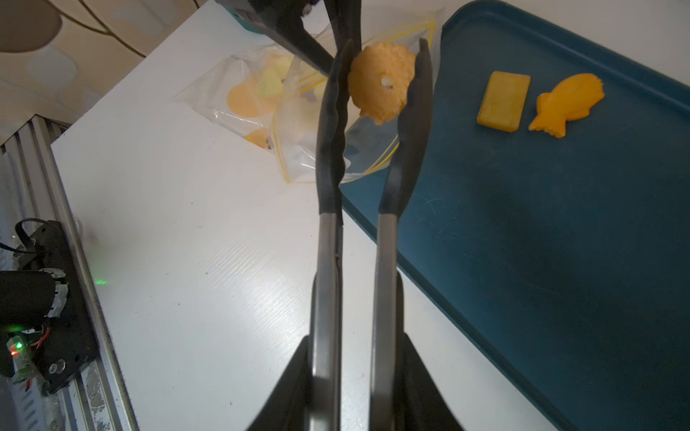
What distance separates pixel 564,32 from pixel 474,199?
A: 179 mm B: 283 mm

A: 179 mm

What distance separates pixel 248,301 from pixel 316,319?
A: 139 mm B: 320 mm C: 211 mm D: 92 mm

C: 211 mm

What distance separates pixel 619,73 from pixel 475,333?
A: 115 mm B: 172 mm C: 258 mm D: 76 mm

C: 258 mm

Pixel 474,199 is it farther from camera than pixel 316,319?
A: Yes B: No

A: Yes

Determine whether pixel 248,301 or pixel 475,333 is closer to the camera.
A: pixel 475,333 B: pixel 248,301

A: pixel 475,333

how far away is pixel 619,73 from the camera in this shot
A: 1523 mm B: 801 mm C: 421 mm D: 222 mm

D: 222 mm

